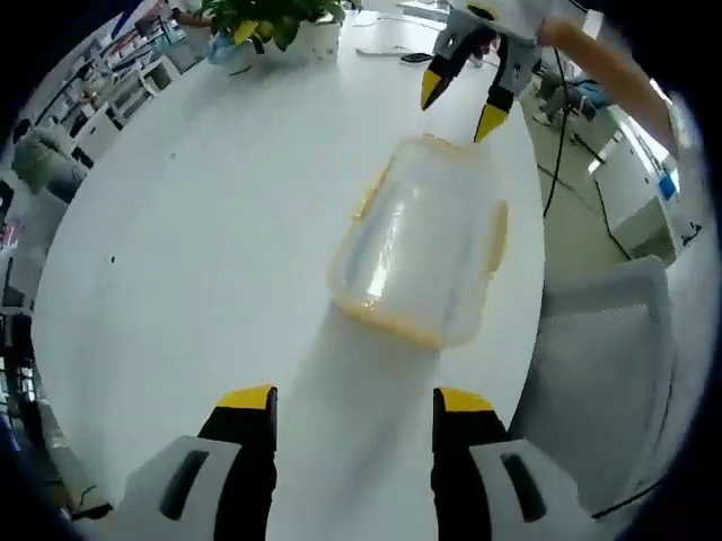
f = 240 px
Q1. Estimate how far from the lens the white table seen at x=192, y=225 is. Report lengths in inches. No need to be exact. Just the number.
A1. 10

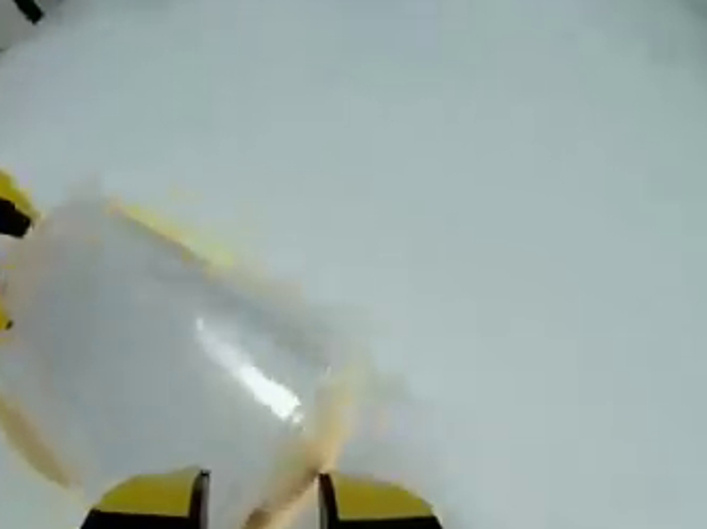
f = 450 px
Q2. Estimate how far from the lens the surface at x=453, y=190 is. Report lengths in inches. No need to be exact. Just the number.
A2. 10

